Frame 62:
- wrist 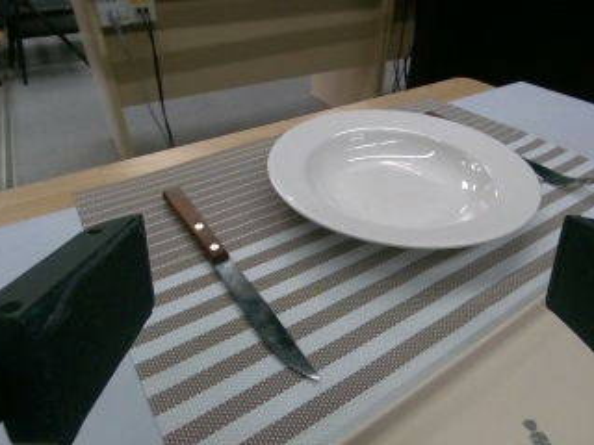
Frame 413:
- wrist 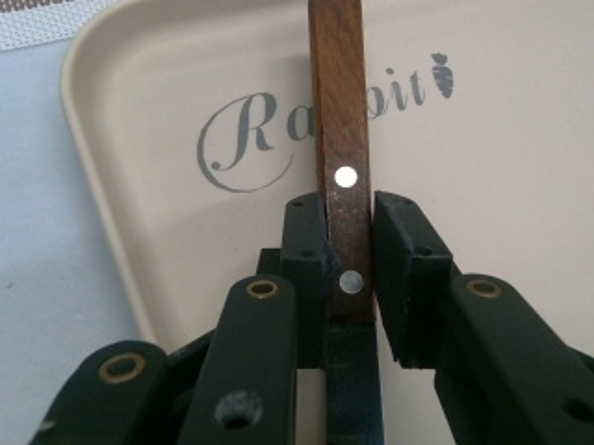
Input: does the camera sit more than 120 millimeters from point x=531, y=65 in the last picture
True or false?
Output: True.
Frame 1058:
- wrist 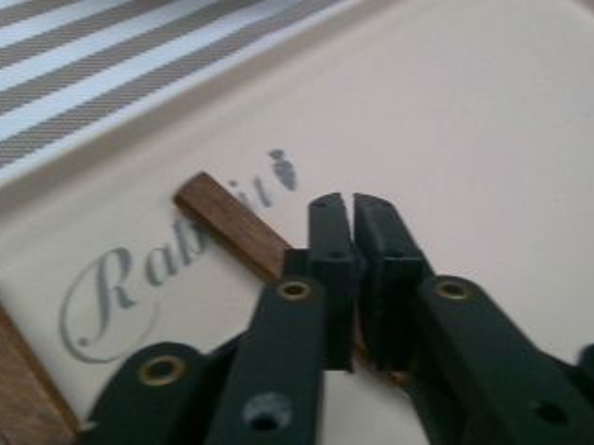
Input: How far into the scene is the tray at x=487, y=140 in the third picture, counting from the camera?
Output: 192 millimeters.
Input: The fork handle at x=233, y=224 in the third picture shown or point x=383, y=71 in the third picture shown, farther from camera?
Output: Point x=383, y=71 in the third picture shown.
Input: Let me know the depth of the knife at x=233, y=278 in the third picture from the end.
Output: 267 millimeters.
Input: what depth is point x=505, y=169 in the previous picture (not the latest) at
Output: 142 millimeters.
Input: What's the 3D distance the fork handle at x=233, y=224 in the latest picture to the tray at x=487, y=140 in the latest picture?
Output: 132 millimeters.
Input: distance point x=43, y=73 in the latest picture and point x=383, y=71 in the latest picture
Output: 154 millimeters.
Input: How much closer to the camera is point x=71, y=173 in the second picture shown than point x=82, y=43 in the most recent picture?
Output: 66 millimeters.
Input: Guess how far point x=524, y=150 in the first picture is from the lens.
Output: 424 millimeters.
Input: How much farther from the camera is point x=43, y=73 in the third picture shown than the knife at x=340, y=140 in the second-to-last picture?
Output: 75 millimeters.
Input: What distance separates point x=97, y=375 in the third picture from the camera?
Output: 121 millimeters.
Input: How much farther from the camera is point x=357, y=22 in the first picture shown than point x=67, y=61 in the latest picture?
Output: 1589 millimeters.
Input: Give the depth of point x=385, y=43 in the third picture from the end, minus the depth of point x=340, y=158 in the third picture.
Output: 1663 millimeters.
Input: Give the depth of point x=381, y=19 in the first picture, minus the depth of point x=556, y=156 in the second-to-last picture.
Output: 1648 millimeters.
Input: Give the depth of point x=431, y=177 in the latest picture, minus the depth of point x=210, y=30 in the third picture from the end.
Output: -1290 millimeters.
